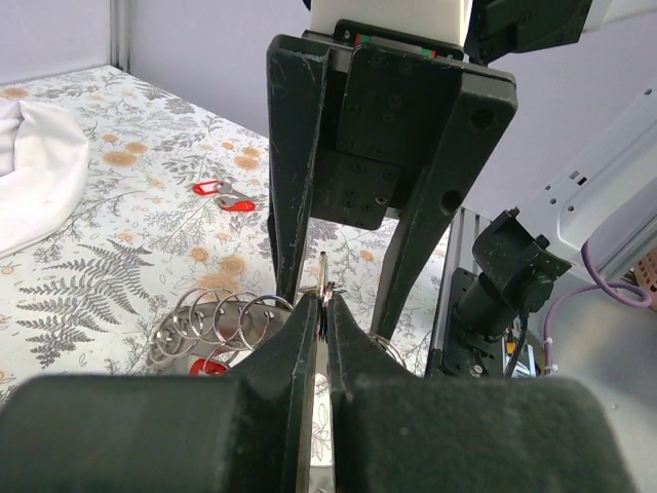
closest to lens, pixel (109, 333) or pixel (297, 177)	pixel (297, 177)
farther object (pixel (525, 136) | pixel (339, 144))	pixel (525, 136)
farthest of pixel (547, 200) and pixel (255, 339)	pixel (547, 200)
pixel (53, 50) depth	67.2 centimeters
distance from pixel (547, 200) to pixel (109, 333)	42.8 centimeters
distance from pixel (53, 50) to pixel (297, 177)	76.0 centimeters
